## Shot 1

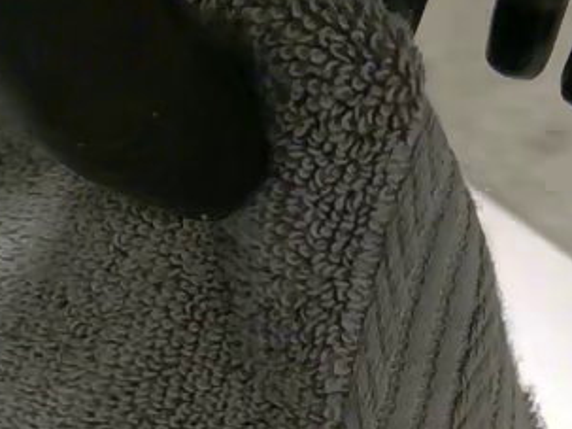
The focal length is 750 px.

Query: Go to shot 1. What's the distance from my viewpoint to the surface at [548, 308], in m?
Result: 0.49 metres
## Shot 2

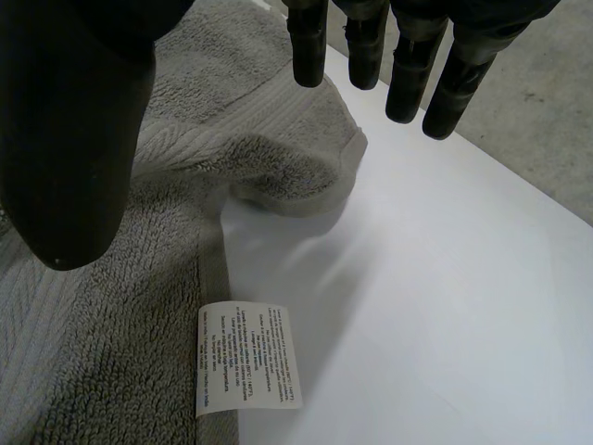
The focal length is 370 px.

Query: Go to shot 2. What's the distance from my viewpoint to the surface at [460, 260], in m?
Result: 0.31 metres
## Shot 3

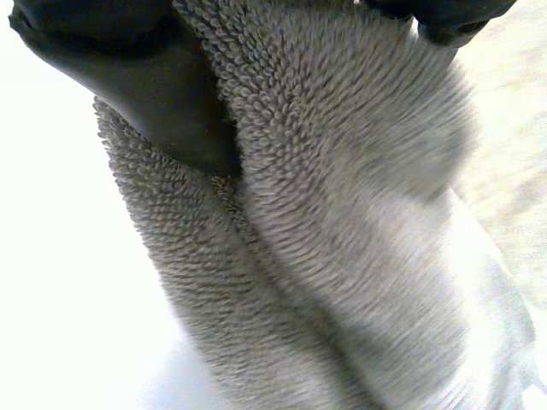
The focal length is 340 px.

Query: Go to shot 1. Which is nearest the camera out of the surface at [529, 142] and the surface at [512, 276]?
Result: the surface at [512, 276]
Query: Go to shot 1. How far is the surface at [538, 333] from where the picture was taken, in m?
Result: 0.45 metres
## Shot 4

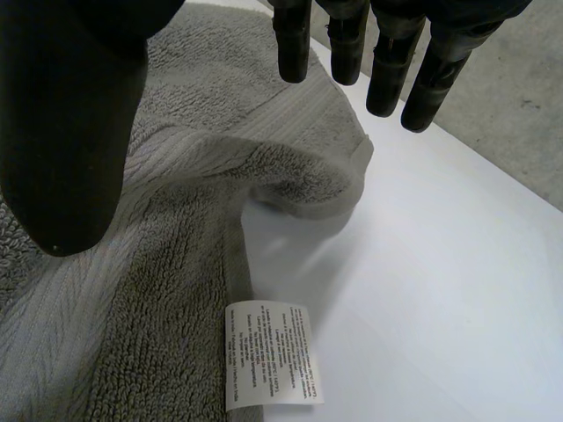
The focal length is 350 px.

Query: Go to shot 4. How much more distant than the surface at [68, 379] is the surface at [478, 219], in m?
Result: 0.27 metres
